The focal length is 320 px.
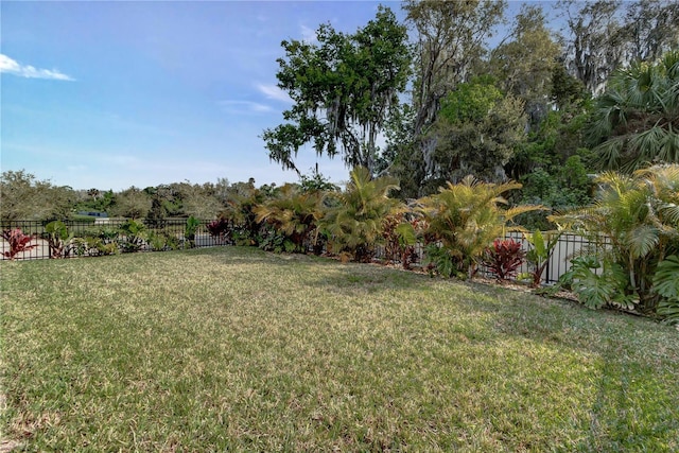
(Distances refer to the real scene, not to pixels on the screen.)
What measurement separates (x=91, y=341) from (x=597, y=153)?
1400 centimetres

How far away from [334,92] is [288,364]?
48.1 feet

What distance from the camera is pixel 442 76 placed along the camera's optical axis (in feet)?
55.5

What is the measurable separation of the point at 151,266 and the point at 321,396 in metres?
6.64

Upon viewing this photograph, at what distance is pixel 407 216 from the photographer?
1059 centimetres

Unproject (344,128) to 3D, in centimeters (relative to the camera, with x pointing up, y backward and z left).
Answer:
(497, -1636, -24)

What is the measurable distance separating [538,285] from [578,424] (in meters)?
4.75

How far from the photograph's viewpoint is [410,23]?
52.9 ft

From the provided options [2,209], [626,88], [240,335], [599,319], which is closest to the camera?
[240,335]

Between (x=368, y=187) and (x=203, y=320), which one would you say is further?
(x=368, y=187)

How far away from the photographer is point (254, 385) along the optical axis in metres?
2.37

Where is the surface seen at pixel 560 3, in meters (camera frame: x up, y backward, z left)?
(12.88, -18.58, -12.79)

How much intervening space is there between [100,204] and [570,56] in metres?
32.7

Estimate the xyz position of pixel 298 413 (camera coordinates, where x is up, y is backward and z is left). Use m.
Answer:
(-1.21, -2.08, 0.26)

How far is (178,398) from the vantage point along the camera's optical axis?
2.20m

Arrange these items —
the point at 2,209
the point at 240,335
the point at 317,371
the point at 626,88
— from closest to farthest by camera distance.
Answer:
the point at 317,371, the point at 240,335, the point at 626,88, the point at 2,209

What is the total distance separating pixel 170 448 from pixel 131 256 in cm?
885

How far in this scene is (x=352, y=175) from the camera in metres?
8.30

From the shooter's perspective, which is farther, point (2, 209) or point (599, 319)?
point (2, 209)

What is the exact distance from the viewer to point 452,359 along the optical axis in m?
2.86

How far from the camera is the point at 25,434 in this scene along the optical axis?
1.85 meters

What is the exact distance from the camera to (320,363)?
275 cm

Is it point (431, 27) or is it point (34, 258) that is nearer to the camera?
point (34, 258)
